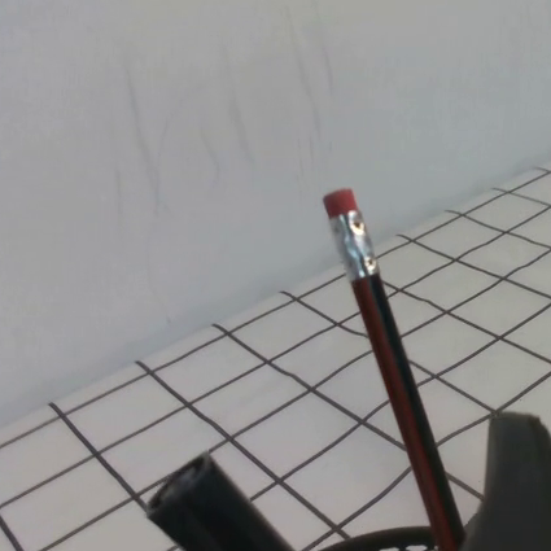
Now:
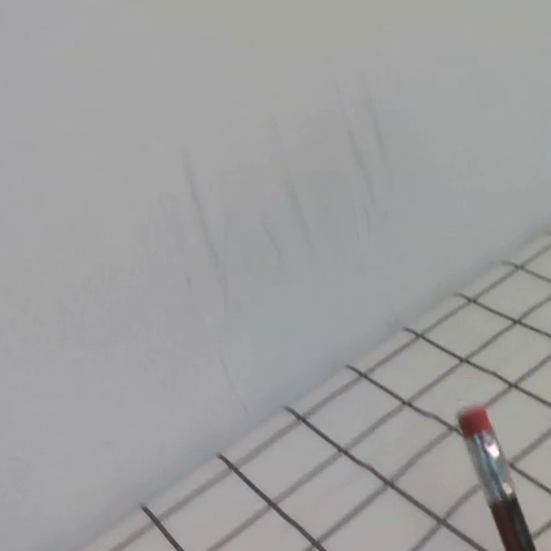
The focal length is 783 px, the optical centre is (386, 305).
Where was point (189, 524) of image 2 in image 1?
[97, 419]
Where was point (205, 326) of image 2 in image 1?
[132, 219]
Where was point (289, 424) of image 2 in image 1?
[214, 338]
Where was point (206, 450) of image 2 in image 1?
[125, 358]
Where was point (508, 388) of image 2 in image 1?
[442, 314]
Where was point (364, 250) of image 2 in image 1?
[306, 171]
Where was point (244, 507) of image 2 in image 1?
[157, 406]
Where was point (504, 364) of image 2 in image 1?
[440, 295]
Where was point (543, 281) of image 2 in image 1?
[485, 228]
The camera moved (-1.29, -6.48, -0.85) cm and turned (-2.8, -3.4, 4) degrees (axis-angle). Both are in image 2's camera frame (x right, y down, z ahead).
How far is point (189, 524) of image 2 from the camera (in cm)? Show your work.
In image 1: (97, 419)
Lens distortion: small
Corrected for the turn = (97, 419) rotated by (2.8, 3.4, -4) degrees = (157, 396)
Parallax in y = 396 − 524 = -128 px
Pixels from centre = 396 − 305 = 91 px
Depth = (focal length × move down − pixels from centre × move ahead) / parallax = (783 × (-6.48) − 91 × (-0.85)) / (-128) = (-5073.84 − (-77.35)) / (-128) = -4996.49 / (-128) = 39.0 cm
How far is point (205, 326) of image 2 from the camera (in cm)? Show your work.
In image 1: (132, 219)
Lens distortion: small
Corrected for the turn = (132, 219) rotated by (2.8, 3.4, -4) degrees = (174, 198)
Parallax in y = 198 − 326 = -128 px
Pixels from centre = 198 − 305 = -107 px
Depth = (focal length × move down − pixels from centre × move ahead) / parallax = (783 × (-6.48) − (-107) × (-0.85)) / (-128) = (-5073.84 − 90.95) / (-128) = -5164.79 / (-128) = 40.3 cm
